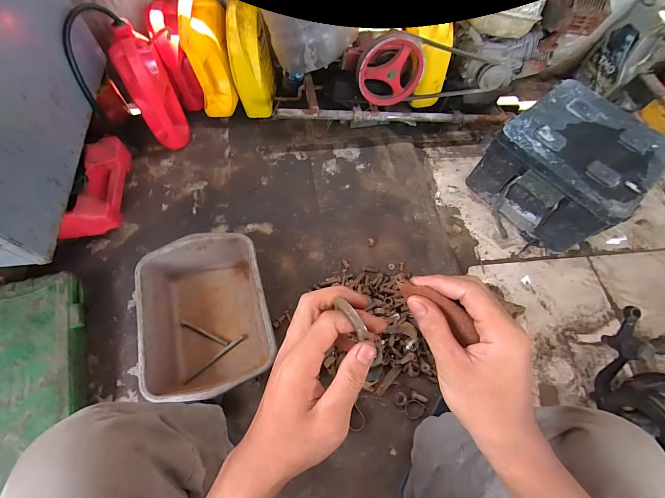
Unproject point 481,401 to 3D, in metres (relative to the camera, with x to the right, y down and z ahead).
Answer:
(0.101, 0.103, 0.206)

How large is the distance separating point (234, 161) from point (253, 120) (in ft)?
0.586

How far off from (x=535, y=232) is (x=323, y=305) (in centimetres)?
92.2

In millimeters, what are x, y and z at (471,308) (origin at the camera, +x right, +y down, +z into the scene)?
(100, 43, 218)

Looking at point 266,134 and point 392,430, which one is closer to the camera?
point 392,430

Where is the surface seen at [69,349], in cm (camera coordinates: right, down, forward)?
(-56.0, 21.4, 64.7)

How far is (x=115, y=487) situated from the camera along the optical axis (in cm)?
24.4

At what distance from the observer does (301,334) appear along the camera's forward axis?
22.8cm

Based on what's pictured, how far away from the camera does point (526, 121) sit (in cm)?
83.4

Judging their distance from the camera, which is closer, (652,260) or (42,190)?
(42,190)

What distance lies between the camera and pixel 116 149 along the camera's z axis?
0.845 meters

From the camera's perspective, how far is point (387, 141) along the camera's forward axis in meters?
1.040

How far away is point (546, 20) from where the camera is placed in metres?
0.823

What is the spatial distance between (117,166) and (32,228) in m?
0.328

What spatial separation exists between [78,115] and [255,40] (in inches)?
19.64

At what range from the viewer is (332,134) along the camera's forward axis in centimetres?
105.0

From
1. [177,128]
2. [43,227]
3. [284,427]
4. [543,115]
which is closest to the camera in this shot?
[284,427]

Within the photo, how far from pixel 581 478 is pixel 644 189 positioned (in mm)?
806

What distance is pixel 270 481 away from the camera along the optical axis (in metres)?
0.202

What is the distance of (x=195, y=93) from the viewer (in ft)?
3.208

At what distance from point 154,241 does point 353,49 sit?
760 millimetres

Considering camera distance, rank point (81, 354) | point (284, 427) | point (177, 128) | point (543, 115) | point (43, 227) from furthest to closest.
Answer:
point (177, 128), point (543, 115), point (81, 354), point (43, 227), point (284, 427)
